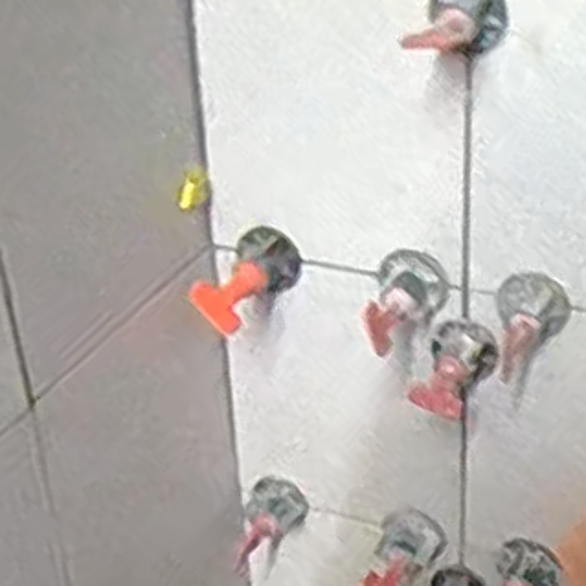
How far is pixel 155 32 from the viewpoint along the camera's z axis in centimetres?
44.4

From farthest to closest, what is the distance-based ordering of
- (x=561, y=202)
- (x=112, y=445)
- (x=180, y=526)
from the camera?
(x=180, y=526) > (x=112, y=445) > (x=561, y=202)

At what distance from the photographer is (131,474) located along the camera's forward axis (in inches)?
19.21

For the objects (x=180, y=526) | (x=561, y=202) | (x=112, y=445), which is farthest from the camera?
(x=180, y=526)

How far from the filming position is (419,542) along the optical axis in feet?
1.76

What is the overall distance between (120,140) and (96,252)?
47 mm

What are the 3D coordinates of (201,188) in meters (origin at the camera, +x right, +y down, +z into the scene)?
(-0.041, -0.048, 0.493)

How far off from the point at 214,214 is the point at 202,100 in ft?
0.18

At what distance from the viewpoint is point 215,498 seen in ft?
1.82

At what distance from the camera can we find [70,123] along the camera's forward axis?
16.25 inches

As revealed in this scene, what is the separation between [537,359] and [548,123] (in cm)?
11.3

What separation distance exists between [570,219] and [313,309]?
14.0 centimetres

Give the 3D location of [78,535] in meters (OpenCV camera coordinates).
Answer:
(-0.088, 0.100, 0.458)

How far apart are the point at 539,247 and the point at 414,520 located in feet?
0.57

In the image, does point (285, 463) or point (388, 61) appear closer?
point (388, 61)

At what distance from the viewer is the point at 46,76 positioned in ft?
1.29

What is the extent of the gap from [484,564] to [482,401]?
0.10 meters

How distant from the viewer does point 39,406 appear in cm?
41.8

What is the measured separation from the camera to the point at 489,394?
1.600 ft

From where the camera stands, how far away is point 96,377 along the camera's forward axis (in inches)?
17.86

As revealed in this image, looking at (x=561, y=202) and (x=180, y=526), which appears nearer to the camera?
(x=561, y=202)

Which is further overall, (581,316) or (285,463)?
(285,463)

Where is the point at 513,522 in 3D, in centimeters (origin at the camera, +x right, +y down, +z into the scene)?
(10.8, 11.2, 51.4)
